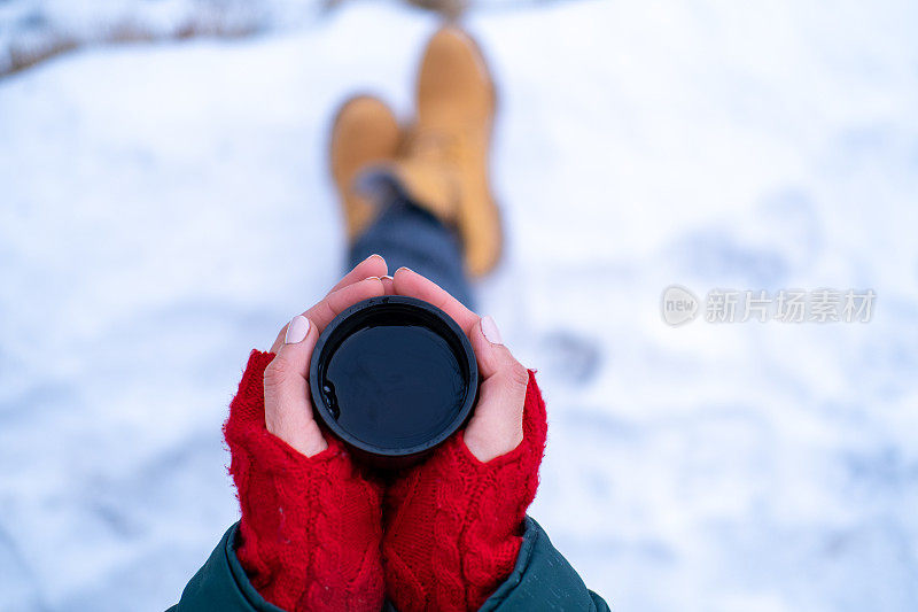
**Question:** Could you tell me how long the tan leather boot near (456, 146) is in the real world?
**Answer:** 23.5 centimetres or so.

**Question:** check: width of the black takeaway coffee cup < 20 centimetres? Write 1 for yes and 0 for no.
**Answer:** 1

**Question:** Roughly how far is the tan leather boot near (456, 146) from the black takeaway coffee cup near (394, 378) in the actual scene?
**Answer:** About 39.8 centimetres apart.

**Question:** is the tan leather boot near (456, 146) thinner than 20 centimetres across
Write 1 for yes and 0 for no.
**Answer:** 1

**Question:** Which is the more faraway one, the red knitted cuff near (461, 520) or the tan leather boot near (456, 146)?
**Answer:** The more distant is the tan leather boot.

